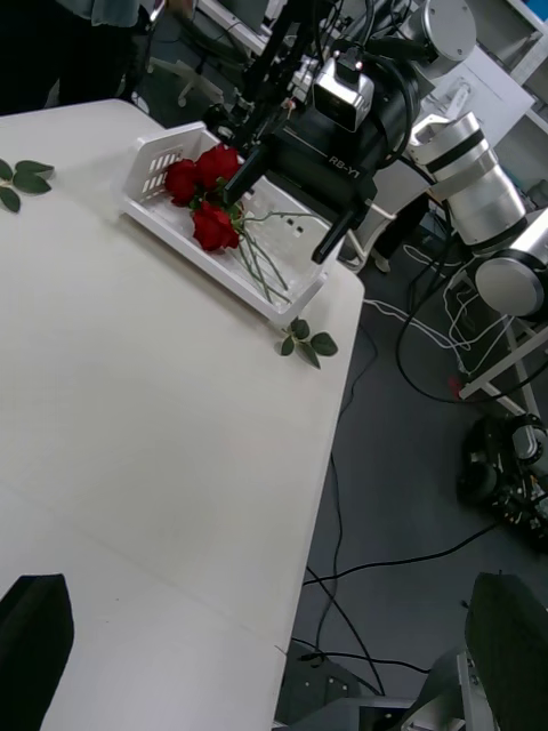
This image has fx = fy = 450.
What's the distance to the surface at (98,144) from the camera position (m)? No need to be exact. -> 0.85 meters
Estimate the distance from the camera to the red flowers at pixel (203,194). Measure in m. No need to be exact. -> 0.83 meters
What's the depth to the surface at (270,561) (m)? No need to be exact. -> 0.49 meters
